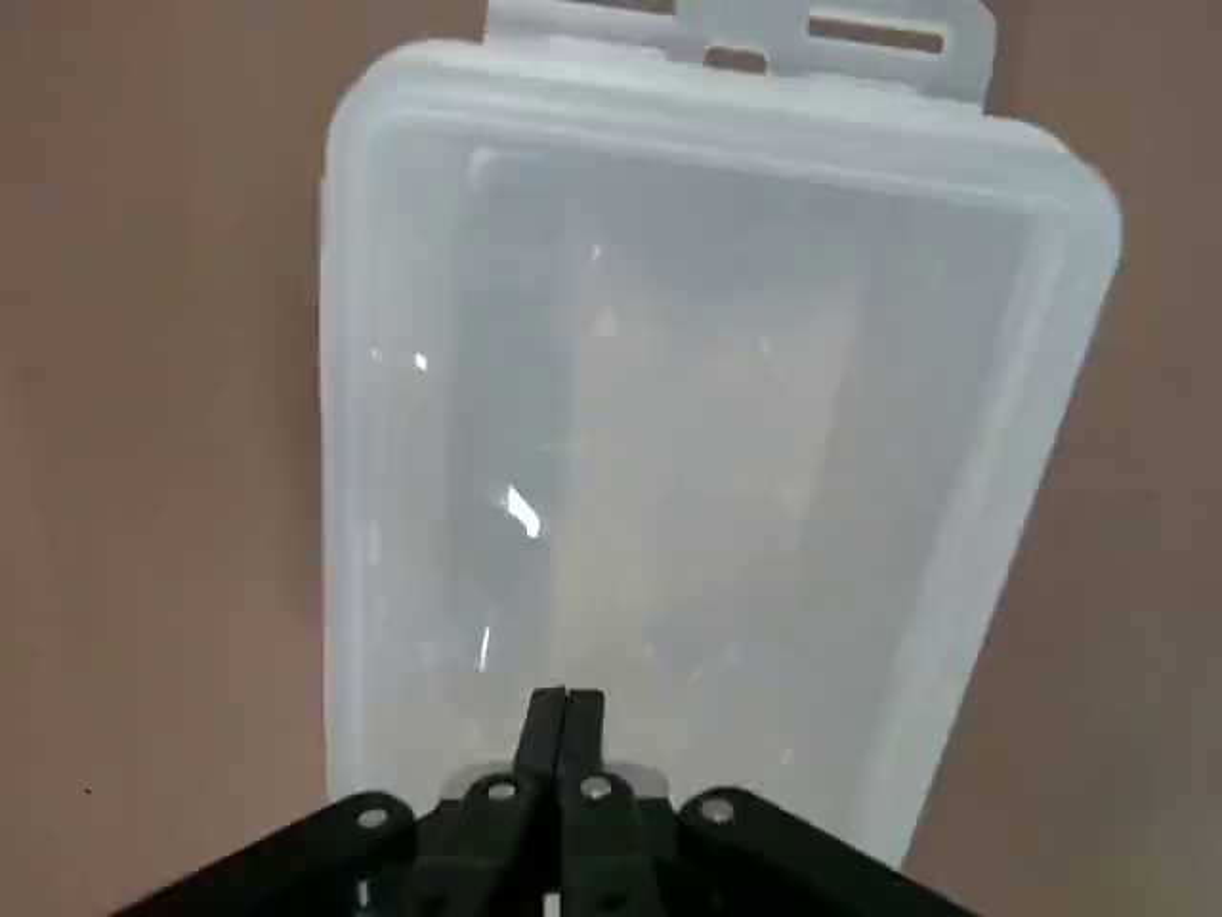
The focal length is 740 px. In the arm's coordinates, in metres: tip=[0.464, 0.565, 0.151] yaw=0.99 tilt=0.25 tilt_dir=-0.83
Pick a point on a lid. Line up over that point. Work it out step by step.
Lid: pixel (701, 354)
Where the gripper would land: (611, 494)
Offset right in the picture ≈ 0.032 m
Offset up in the picture ≈ 0.051 m
Picture right, in the arm's axes = (cos(yaw), sin(yaw)) = (cos(0.99), sin(0.99)) = (0.549, 0.836)
Picture up, in the arm's axes = (-sin(yaw), cos(yaw)) = (-0.836, 0.549)
Move = offset right · picture right + offset up · picture up = 0.032 · (0.549, 0.836) + 0.051 · (-0.836, 0.549) = (-0.025, 0.055) m
New position = tip + move = (0.464, 0.565) + (-0.025, 0.055) = (0.439, 0.620) m
Distance to move = √((-0.025)² + 0.055²) = 0.060 m
Lined up before moving (within 0.02 m)? 0.060 ≥ 0.02, so no
